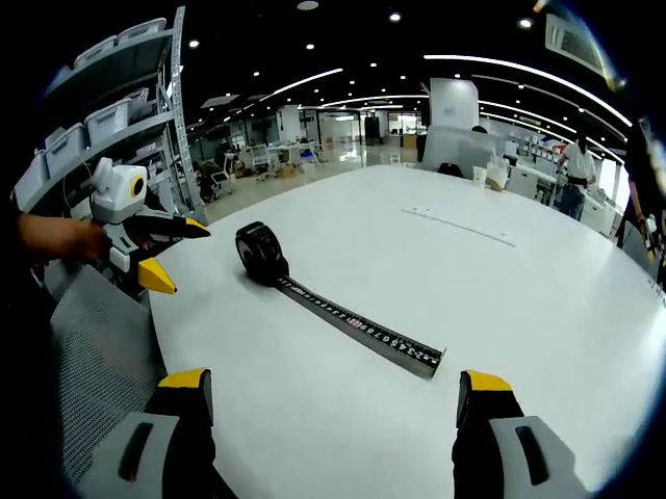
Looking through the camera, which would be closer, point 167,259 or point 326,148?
point 167,259

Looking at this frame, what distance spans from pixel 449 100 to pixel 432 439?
17.093 ft

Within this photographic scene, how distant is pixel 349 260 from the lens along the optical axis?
0.36 metres

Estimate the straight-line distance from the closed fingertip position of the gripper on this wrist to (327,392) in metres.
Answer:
0.08

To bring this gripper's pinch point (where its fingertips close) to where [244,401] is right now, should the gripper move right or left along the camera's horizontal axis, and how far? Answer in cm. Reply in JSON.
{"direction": "left", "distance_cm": 9.4}

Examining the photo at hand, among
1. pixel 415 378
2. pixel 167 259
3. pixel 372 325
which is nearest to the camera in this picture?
pixel 415 378

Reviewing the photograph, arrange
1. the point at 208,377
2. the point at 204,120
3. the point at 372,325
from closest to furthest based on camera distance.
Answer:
the point at 208,377 < the point at 372,325 < the point at 204,120

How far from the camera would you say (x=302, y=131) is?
4896 mm

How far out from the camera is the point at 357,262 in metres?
0.35

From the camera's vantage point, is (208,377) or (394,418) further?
(394,418)

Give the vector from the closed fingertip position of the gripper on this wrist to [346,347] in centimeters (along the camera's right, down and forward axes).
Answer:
(0.7, 2.6, 9.8)

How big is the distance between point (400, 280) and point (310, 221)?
0.27 metres

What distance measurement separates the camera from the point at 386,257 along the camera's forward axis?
355mm

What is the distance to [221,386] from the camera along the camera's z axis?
0.612ft

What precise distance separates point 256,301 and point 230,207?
3.12 metres

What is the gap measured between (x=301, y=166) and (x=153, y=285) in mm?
4608

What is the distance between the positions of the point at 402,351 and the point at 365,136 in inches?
224.15

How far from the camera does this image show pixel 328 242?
410 millimetres

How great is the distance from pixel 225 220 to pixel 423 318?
58.5cm

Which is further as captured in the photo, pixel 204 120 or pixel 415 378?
pixel 204 120

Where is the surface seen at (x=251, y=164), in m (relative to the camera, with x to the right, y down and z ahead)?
(-1.832, -2.190, 4.197)

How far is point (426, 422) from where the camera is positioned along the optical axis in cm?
14.4

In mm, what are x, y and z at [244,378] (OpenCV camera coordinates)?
(-96, 120, 196)

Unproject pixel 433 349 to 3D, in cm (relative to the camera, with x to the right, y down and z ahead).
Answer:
(9.8, 8.5, 19.3)

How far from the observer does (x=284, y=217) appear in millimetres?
535

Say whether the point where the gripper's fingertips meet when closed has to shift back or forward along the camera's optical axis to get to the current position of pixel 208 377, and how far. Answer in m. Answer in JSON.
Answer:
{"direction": "back", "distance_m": 0.031}

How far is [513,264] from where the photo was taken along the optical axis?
0.31m
